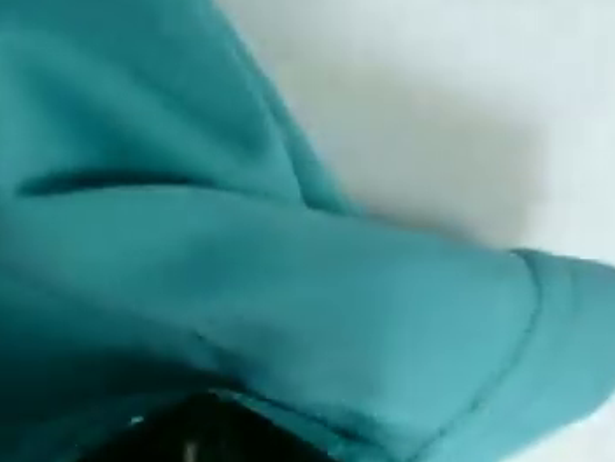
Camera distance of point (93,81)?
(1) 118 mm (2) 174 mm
1

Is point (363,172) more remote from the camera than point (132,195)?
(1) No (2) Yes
2

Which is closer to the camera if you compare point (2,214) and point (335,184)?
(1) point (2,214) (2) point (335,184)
1

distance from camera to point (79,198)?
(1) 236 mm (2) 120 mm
2

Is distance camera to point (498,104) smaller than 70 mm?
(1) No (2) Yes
1

